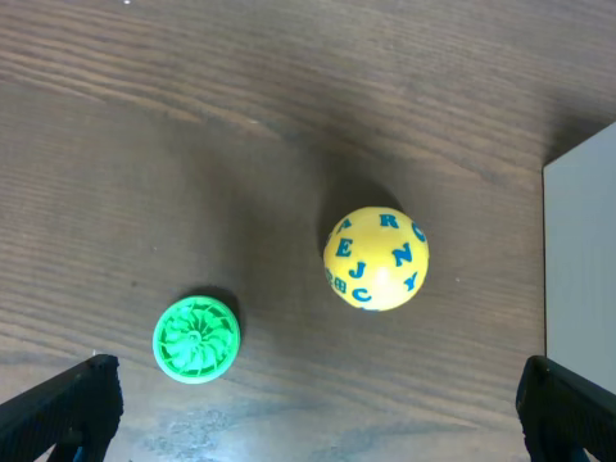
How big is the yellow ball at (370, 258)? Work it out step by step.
Real span ≈ 6.2 cm
Endpoints: (324, 258), (427, 258)
Span in the image = 427 - 324 = 103 px
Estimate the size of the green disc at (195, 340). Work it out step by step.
Real span ≈ 5.2 cm
Endpoints: (153, 340), (240, 340)
Span in the image = 240 - 153 = 87 px
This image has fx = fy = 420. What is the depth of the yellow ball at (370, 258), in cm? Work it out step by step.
Distance = focal length × real span / span in the image = 420 × 6.2 / 103 = 25.3 cm
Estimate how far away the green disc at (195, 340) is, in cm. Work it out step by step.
Distance = focal length × real span / span in the image = 420 × 5.2 / 87 = 25.1 cm
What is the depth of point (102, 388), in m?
0.088
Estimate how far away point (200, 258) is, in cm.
29.0
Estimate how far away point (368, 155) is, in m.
0.323
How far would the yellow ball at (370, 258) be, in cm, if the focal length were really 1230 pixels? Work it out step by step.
Distance = focal length × real span / span in the image = 1230 × 6.2 / 103 = 74.0 cm
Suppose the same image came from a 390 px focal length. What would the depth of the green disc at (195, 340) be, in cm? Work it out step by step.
Distance = focal length × real span / span in the image = 390 × 5.2 / 87 = 23.3 cm
